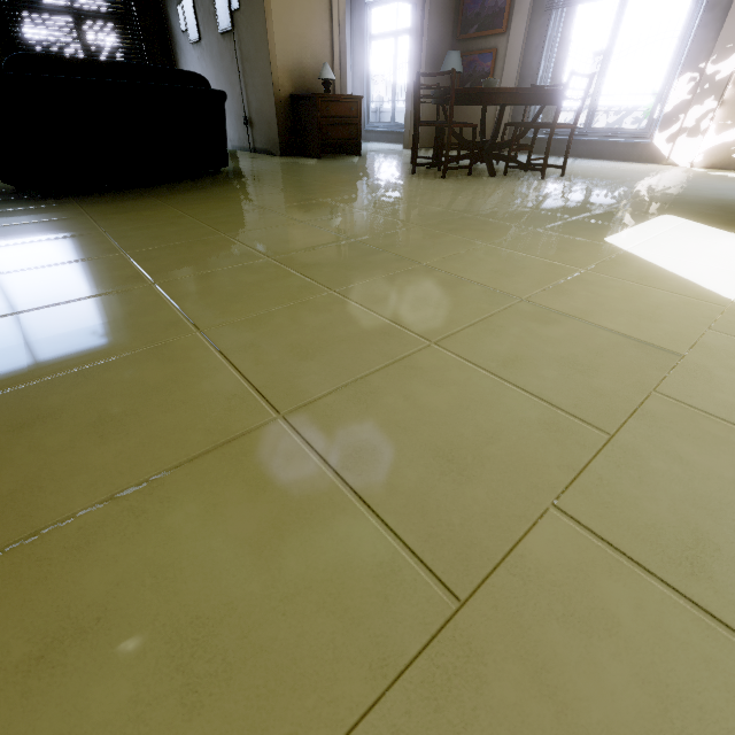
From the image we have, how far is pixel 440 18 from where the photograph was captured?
21.6 ft

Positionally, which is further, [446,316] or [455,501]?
[446,316]

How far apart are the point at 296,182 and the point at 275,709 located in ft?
13.0

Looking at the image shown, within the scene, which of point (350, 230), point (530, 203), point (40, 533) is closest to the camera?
point (40, 533)

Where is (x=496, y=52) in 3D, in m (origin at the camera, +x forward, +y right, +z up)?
(6.43, 2.26, 5.51)

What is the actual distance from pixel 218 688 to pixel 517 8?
8.67 m

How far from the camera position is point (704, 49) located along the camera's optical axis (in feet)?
15.2

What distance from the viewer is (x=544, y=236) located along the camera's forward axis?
2.06 meters

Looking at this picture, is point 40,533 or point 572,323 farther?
point 572,323

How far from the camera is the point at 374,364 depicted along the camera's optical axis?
982 mm

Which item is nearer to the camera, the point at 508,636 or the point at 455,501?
the point at 508,636

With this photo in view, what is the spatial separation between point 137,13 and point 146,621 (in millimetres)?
10288

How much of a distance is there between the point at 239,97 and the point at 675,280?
7.10m

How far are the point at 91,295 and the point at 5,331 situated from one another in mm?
285

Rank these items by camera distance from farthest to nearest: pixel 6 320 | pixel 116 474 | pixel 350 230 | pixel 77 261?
pixel 350 230, pixel 77 261, pixel 6 320, pixel 116 474

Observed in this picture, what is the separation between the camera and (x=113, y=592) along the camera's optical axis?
0.51 metres

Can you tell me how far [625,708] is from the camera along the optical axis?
0.41m

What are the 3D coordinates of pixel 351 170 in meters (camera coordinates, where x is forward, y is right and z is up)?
(4.45, -0.19, 2.38)

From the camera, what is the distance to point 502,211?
8.46 feet

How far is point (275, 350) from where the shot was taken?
3.40 ft

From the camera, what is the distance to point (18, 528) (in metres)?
0.59

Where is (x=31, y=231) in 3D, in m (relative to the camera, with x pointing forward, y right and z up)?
(2.05, -1.88, 0.76)

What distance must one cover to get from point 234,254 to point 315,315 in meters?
0.78
